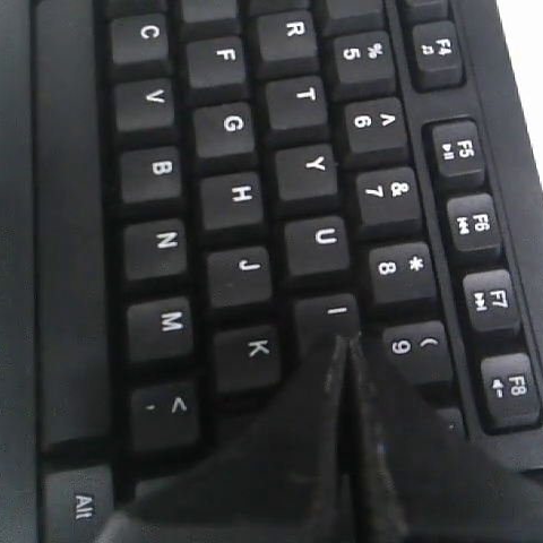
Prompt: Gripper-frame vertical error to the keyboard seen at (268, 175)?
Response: 0.042 metres up

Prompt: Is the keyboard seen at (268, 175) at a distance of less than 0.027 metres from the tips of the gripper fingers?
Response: nope

